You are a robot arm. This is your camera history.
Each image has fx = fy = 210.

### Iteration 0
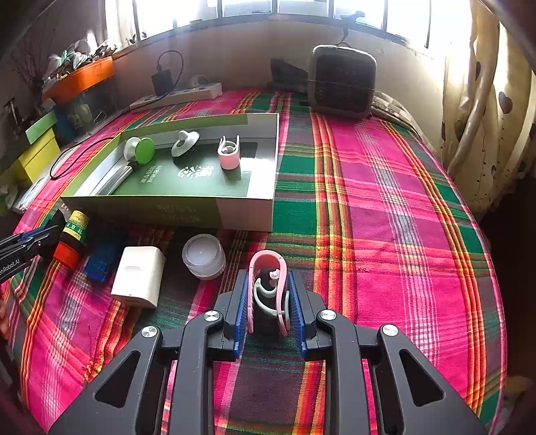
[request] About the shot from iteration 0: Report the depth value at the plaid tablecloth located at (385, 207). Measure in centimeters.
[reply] About 17.2 cm.
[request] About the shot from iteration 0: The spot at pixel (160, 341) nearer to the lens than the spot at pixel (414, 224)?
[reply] Yes.

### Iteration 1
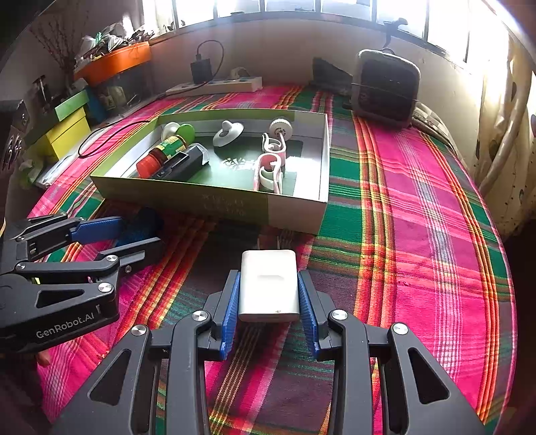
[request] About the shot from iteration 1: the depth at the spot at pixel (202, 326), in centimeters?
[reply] About 7.3 cm.
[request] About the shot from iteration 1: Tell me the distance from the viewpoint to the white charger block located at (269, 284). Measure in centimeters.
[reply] About 10.7 cm.
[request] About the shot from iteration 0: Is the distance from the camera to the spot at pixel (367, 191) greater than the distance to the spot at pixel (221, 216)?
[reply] Yes.
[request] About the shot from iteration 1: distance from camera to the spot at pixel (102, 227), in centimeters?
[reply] About 13.0 cm.
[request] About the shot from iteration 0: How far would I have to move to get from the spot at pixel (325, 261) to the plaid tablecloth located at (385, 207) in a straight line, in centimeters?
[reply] About 8.9 cm.
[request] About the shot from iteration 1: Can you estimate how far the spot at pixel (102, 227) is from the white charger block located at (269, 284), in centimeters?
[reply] About 14.1 cm.
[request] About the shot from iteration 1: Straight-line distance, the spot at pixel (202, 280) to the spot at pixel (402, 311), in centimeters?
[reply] About 13.7 cm.
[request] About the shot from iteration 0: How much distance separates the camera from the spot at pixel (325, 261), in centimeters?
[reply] About 14.0 cm.
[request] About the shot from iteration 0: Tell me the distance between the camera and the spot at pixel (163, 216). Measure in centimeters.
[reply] About 15.1 cm.
